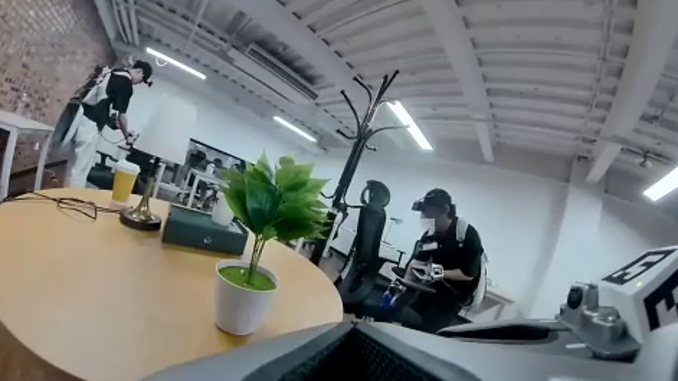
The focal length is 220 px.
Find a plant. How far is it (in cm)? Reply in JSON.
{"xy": [278, 203], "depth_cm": 29.7}
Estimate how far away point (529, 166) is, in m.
2.843
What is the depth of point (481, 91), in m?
2.068
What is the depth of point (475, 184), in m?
3.316
